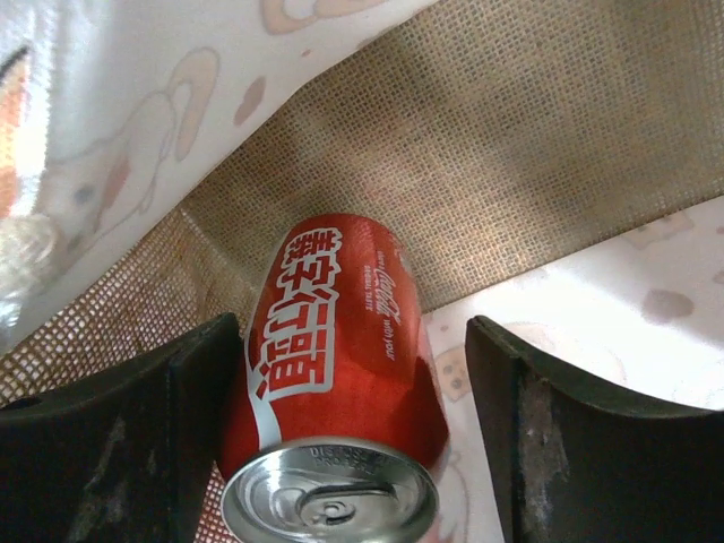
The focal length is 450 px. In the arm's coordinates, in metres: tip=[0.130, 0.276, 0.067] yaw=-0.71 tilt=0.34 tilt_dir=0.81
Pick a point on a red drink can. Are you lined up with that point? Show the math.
Red drink can: pixel (335, 430)
Spot straight below the gripper: (361, 318)
Offset right in the picture ≈ -0.006 m
Offset up in the picture ≈ 0.010 m (measured in the arm's xy plane; from this camera angle, the point appears below the landing spot)
Picture right, in the arm's axes = (cos(yaw), sin(yaw)) = (cos(-0.71), sin(-0.71)) = (0.758, -0.652)
Picture up, in the arm's axes = (-sin(yaw), cos(yaw)) = (0.652, 0.758)
Move = offset right * picture right + offset up * picture up = -0.006 * (0.758, -0.652) + 0.010 * (0.652, 0.758) = (0.002, 0.011) m
New position = tip + move = (0.130, 0.276) + (0.002, 0.011) = (0.132, 0.287) m
Distance to move = sqrt(0.002^2 + 0.011^2) = 0.011 m
Lined up (within 0.02 m)? 0.011 < 0.02, so yes
